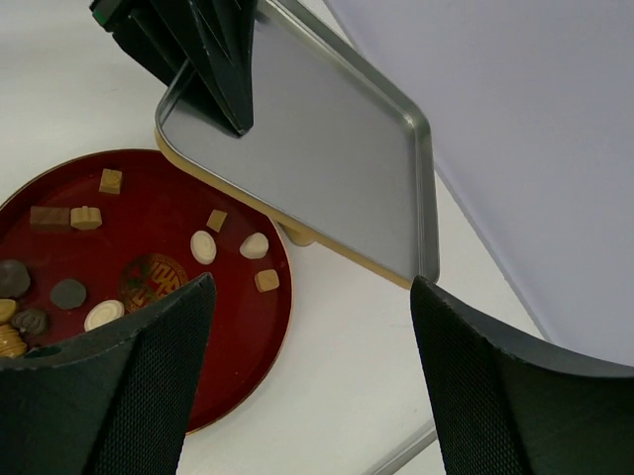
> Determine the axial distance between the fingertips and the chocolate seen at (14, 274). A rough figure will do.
about 110 millimetres
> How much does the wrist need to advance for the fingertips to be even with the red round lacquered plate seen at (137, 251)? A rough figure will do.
about 170 millimetres
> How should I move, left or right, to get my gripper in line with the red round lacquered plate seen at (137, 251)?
left
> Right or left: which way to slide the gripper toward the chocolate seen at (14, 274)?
left
